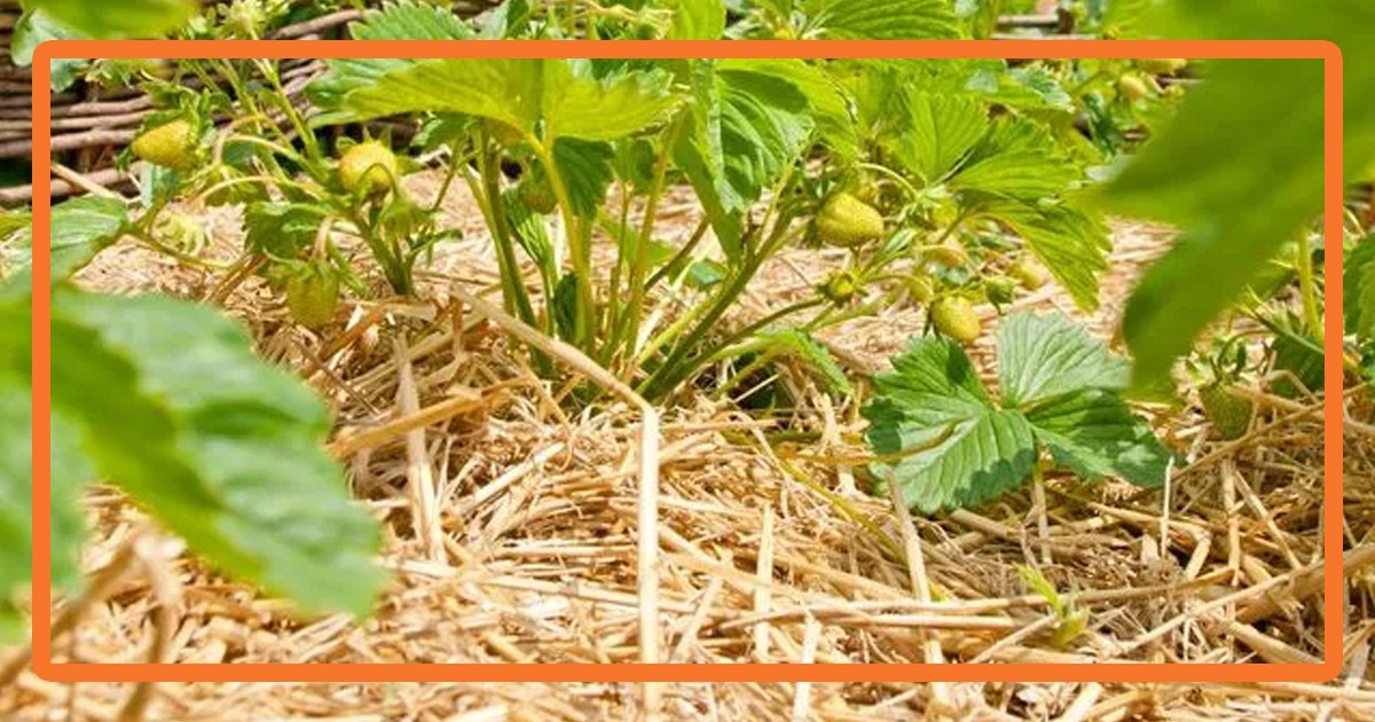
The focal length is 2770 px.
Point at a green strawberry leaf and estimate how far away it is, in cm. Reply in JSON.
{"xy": [212, 442], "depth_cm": 50.7}
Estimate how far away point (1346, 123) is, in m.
0.46
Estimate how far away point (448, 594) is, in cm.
76.1
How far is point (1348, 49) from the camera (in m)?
0.46
